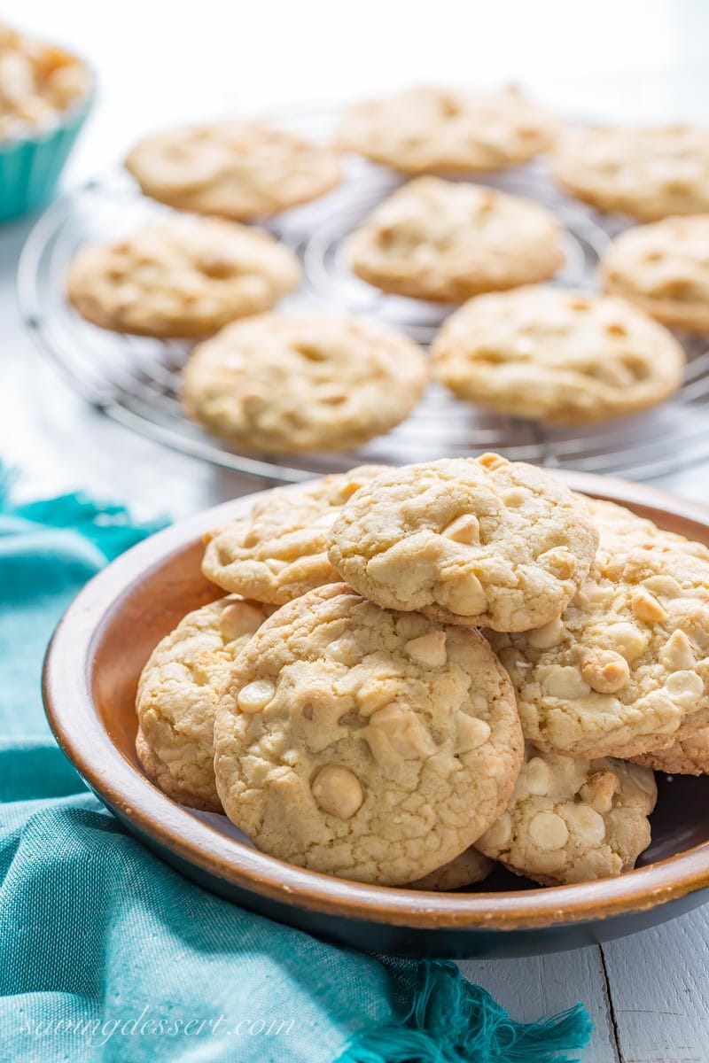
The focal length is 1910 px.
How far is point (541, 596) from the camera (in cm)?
43.0
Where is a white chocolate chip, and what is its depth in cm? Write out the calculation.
Position in the image: (398, 735)
Endpoints: (369, 722), (433, 753)
Size in pixels = √((433 − 369)² + (753 − 722)²) = 71 px
Actual size ≈ 1.6 cm
Depth = focal length × actual size / size in pixels = 1910 × 1.6 / 71 = 43.0 cm
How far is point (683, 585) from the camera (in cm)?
45.5
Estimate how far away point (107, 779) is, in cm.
43.8
